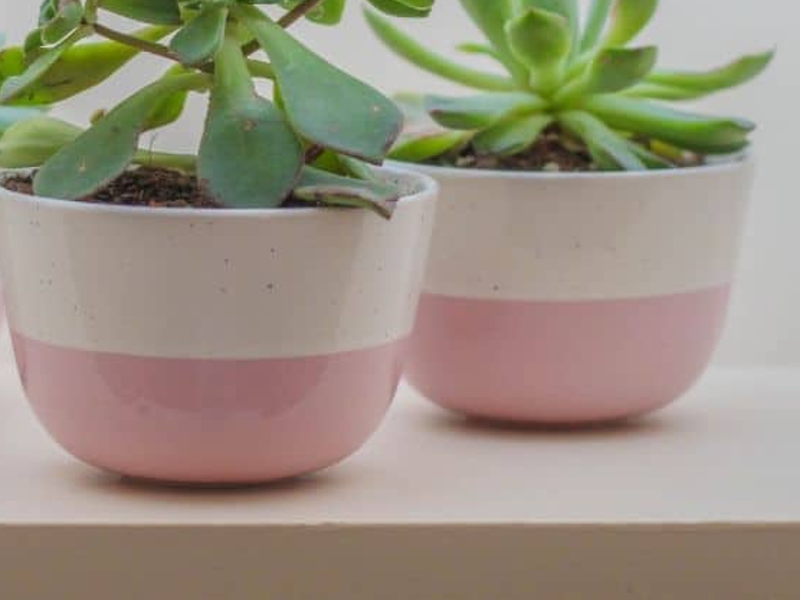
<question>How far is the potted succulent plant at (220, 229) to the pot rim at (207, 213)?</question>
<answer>0.5 cm</answer>
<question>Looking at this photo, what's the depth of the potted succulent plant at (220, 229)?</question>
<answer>67.2 cm</answer>
